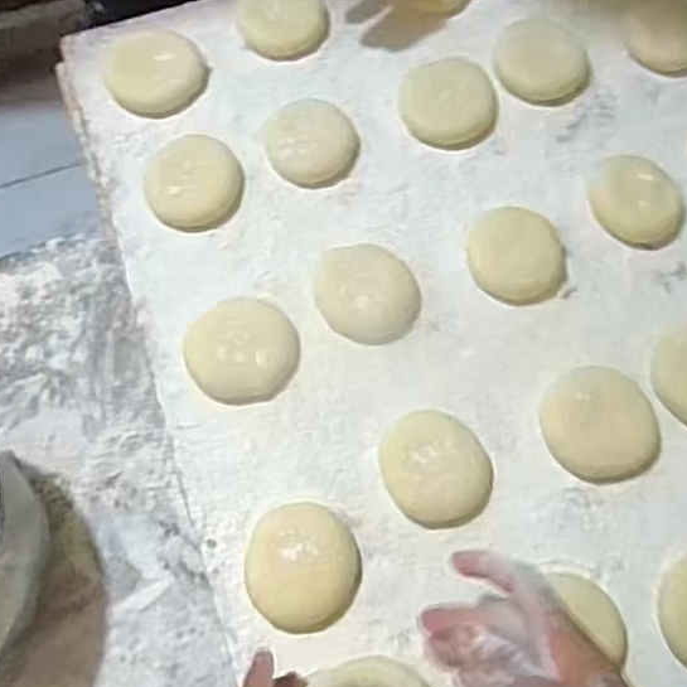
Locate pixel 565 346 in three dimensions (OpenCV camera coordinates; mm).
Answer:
(140, 2, 479)

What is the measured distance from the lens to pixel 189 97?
560mm

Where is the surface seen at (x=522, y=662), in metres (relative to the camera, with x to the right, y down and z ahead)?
(0.077, 0.137, 0.333)

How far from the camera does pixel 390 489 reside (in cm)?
45.3

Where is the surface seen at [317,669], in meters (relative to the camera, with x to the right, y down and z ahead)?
(-0.013, 0.174, 0.426)

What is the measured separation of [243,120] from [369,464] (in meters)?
0.27

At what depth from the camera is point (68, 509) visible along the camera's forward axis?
1.849 ft

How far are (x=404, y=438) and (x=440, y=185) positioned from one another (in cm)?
18.2

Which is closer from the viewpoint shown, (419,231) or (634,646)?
(634,646)

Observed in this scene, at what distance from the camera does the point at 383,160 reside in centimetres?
53.6

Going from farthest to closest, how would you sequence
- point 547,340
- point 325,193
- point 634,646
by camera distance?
point 325,193, point 547,340, point 634,646

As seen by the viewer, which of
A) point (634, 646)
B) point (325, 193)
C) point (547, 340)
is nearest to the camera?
point (634, 646)

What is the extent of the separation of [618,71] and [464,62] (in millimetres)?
114

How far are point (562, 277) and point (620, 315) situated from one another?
0.04m

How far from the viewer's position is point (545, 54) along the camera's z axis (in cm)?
54.6

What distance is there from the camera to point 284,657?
0.43m

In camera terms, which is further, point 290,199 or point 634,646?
point 290,199

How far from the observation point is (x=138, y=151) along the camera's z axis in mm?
543

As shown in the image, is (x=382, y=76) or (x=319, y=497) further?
(x=382, y=76)

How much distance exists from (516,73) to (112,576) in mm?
452

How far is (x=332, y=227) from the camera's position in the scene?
52.0cm

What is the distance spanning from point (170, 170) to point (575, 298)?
0.28 metres

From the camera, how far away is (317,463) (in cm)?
47.0
